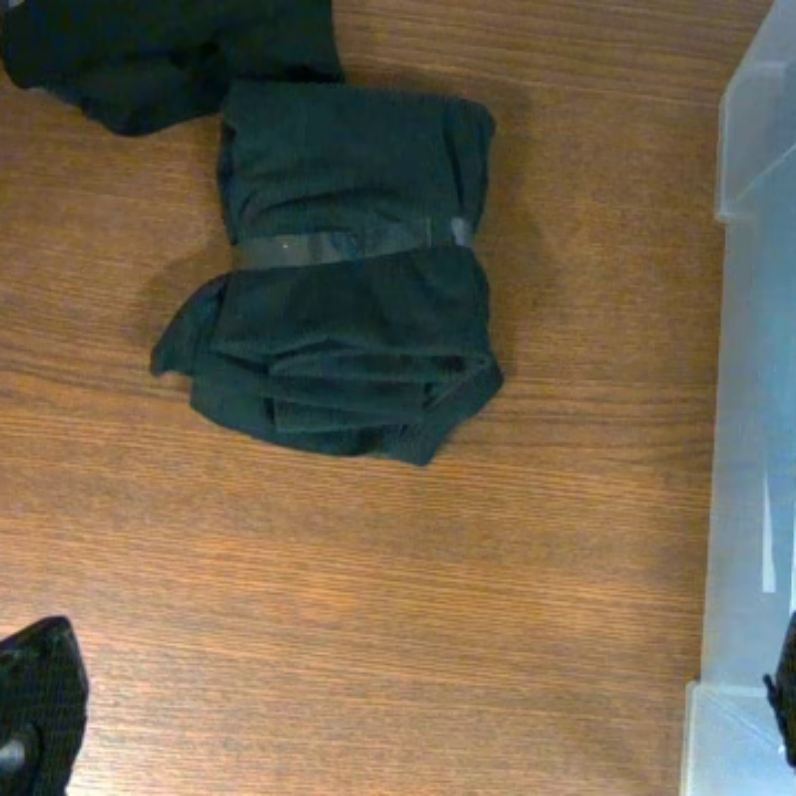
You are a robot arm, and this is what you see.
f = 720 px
gap between jaw tips and the black garment at column 142, row 58?
(A) 13 cm (B) 29 cm
Answer: B
